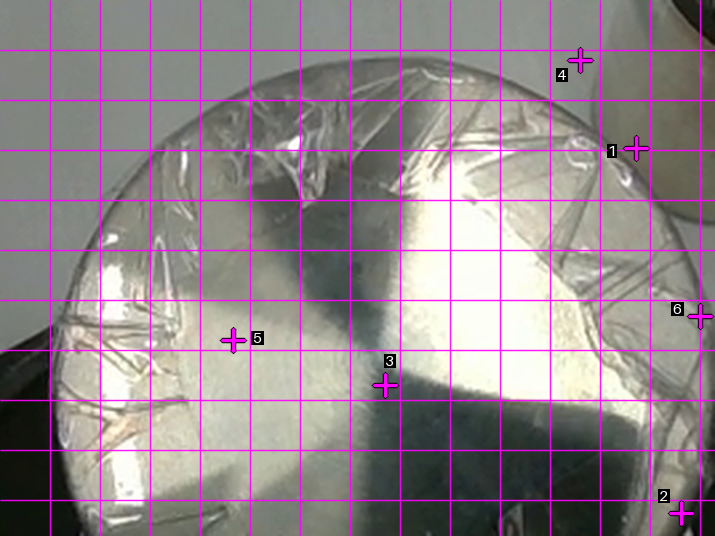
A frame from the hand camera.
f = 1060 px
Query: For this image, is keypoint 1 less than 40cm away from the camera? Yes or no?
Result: Yes
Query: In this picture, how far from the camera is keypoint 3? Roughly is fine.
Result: Roughly 10cm
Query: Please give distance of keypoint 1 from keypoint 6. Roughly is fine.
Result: Roughly 14cm
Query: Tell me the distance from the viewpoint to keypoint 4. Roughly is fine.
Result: Roughly 27cm
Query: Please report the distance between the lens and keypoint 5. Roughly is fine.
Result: Roughly 11cm
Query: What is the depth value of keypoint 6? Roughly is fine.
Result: Roughly 11cm
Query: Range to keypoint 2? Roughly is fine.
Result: Roughly 10cm
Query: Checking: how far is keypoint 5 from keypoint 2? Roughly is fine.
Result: Roughly 5cm
